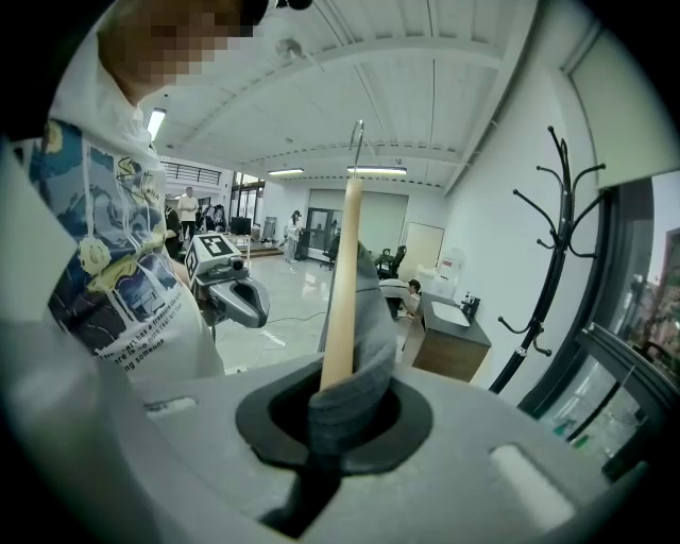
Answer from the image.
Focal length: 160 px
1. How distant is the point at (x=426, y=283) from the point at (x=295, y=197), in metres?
5.06 metres
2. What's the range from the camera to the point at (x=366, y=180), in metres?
4.44 metres
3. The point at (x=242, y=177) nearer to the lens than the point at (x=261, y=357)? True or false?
false
